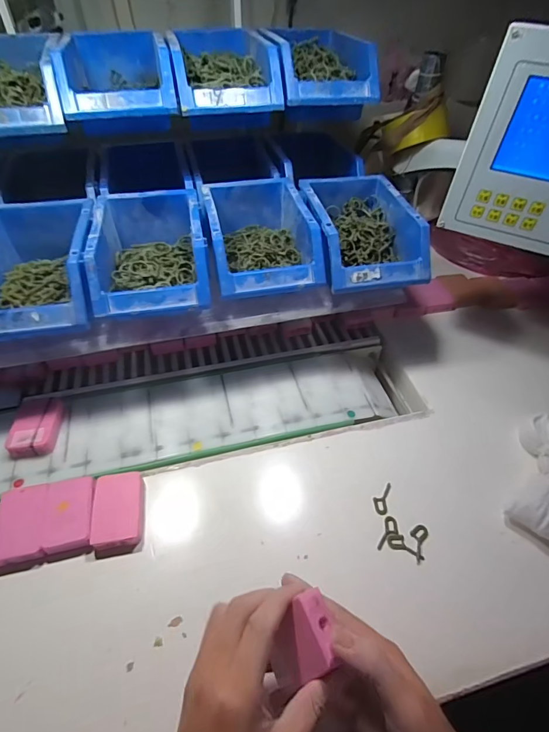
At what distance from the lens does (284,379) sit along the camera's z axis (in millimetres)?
523

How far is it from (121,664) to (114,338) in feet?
0.988

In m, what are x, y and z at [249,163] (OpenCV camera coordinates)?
(-0.041, -0.331, 0.639)

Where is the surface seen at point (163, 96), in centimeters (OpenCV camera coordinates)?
(-12.5, -30.3, 44.0)

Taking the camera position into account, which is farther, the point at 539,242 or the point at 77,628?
the point at 539,242

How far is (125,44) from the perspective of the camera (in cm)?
52.5

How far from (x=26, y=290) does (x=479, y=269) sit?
70.8 centimetres

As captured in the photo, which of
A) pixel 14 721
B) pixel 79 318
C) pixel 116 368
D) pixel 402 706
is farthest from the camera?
pixel 116 368

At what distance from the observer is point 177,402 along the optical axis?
1.626ft

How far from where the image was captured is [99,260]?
0.415 meters

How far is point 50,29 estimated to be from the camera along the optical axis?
0.513 meters

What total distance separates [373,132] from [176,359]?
0.517m

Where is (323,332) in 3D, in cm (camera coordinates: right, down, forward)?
(7.6, -5.1, 59.9)

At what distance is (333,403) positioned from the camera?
0.495 metres

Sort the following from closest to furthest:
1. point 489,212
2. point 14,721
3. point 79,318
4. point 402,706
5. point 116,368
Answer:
1. point 402,706
2. point 14,721
3. point 79,318
4. point 489,212
5. point 116,368

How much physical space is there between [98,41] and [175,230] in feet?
0.854

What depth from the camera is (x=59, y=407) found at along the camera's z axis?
47.5 cm

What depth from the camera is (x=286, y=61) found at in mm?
465

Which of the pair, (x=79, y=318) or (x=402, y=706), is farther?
(x=79, y=318)

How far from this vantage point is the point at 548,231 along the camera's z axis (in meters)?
0.426

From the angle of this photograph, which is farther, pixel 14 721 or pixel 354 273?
pixel 354 273

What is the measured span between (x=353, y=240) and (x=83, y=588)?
1.544ft

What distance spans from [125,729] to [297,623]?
0.544ft
